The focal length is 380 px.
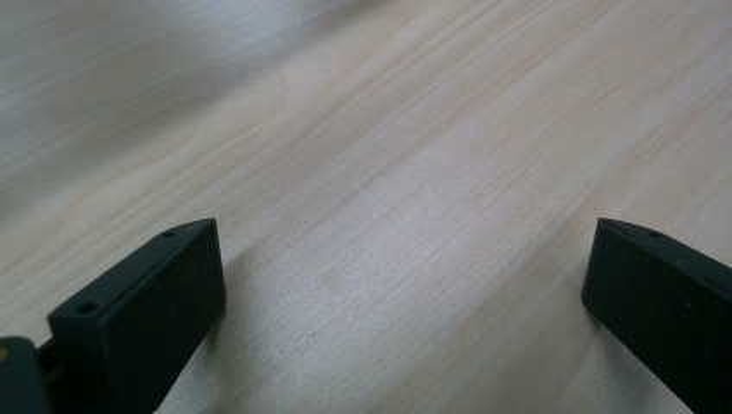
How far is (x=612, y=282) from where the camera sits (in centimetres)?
8.7

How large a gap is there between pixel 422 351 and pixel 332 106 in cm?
10.0

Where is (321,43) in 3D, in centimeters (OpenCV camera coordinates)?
(-2.0, -7.5, 17.2)

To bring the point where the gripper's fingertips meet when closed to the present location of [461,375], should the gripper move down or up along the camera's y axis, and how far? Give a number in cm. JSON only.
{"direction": "down", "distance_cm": 4.4}

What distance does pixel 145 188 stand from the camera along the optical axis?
141 millimetres

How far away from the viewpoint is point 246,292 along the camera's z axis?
0.401 ft

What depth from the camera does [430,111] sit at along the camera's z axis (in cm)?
15.8

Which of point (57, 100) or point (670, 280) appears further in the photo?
point (57, 100)

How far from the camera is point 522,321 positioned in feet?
0.398

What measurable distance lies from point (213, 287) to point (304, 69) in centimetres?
11.2

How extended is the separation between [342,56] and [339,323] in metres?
0.115

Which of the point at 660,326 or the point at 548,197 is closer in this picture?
the point at 660,326

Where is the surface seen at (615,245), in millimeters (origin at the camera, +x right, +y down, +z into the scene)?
(56, 9, 83)

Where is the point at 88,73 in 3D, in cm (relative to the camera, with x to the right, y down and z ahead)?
(-12.7, -6.2, 17.0)

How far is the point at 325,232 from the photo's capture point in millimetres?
135

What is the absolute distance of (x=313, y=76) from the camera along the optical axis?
6.40 inches

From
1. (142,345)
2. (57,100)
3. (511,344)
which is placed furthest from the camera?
(57,100)

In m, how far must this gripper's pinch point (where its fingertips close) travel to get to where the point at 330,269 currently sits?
0.030

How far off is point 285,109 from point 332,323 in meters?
0.090

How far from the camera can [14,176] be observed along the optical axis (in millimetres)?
145

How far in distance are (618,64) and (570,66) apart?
2.1 cm

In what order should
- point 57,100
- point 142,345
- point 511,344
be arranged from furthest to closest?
point 57,100 > point 511,344 > point 142,345

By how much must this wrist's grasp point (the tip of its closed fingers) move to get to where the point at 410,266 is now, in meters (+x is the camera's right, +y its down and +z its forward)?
(0.005, 0.013, 0.015)

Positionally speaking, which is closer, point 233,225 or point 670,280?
point 670,280

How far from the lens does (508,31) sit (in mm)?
173

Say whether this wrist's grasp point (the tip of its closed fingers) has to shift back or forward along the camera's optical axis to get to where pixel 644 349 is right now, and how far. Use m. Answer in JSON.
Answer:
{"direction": "back", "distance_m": 0.034}

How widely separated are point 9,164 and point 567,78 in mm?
234
